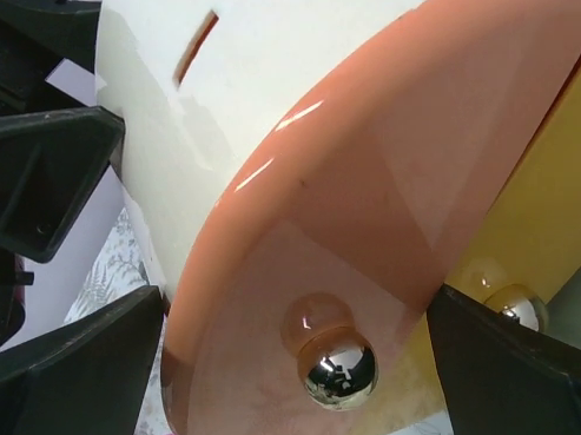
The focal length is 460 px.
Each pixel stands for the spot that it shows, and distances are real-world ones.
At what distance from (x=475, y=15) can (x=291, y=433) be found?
0.449 ft

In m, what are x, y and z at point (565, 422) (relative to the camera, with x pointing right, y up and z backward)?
(0.043, -0.032, -0.069)

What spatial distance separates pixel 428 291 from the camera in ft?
0.442

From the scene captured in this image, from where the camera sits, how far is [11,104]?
0.246m

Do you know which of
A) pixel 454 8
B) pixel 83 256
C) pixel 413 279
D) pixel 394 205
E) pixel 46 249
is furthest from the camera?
pixel 83 256

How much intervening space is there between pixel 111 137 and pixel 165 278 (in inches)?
2.64

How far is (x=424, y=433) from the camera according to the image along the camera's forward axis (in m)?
0.322

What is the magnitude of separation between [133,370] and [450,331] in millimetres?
84

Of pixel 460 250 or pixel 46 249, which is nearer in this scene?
pixel 460 250

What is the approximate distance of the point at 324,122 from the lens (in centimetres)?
8.9

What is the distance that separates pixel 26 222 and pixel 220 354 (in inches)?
5.51

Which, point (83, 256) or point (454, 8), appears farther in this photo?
point (83, 256)

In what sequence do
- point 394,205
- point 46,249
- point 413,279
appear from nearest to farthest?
point 394,205 < point 413,279 < point 46,249

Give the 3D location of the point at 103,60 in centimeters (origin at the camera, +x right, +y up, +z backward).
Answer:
(-7.2, 6.0, -18.0)

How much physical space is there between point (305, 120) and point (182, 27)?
6.3cm

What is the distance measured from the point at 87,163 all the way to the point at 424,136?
5.53 inches

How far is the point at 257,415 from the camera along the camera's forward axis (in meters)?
0.140

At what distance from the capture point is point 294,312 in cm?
11.5

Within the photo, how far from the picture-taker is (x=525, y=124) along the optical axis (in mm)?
109

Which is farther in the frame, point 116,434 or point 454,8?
point 116,434

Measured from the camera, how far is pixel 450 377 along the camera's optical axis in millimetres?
122

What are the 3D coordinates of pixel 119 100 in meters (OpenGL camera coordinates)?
(-0.062, 0.042, -0.170)

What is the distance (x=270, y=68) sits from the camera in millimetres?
103
